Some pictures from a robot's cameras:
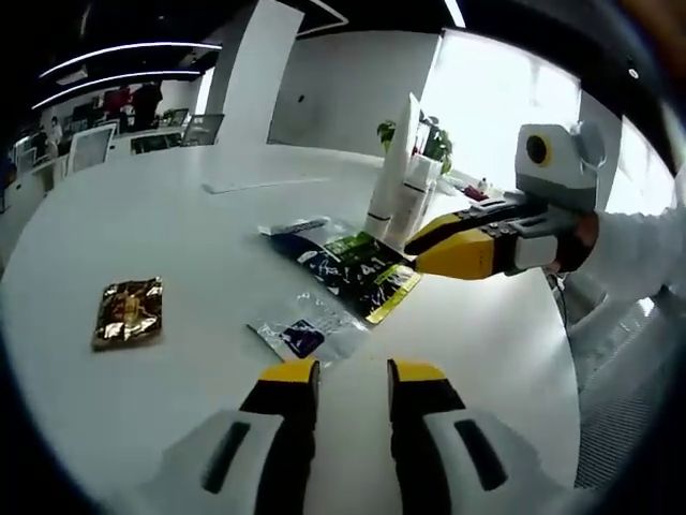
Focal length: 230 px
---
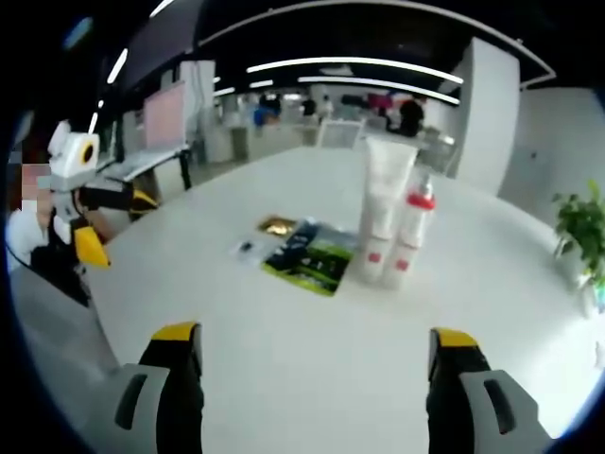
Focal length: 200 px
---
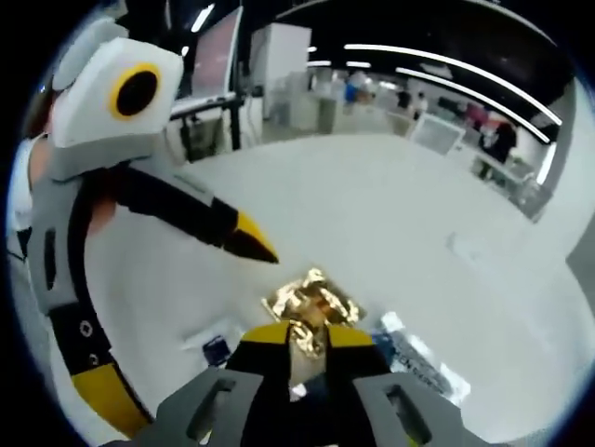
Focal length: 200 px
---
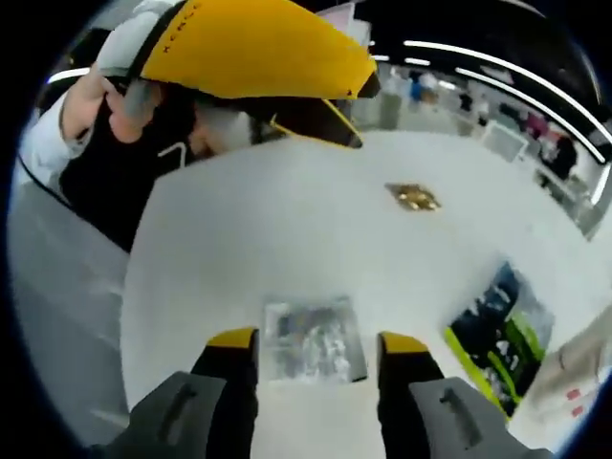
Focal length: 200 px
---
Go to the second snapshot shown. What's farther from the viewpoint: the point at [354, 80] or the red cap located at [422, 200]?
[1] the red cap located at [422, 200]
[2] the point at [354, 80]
[2]
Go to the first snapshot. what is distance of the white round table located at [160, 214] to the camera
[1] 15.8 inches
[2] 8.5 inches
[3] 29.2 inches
[2]
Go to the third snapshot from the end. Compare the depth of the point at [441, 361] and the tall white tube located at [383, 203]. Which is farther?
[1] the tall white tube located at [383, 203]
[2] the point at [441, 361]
[1]
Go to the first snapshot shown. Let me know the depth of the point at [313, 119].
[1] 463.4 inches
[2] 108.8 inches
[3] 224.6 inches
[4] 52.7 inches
[2]
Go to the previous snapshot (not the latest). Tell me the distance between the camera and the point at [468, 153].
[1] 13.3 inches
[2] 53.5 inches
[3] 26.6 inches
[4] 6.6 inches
[2]
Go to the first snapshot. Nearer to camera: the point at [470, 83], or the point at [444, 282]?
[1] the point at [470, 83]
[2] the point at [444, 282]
[2]
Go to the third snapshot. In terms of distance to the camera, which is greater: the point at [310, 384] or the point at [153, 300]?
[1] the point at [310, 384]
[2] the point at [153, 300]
[2]
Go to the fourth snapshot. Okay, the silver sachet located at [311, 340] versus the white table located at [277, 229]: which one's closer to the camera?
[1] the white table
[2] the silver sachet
[2]
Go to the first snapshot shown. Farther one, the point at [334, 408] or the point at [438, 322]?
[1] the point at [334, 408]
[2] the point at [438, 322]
[2]
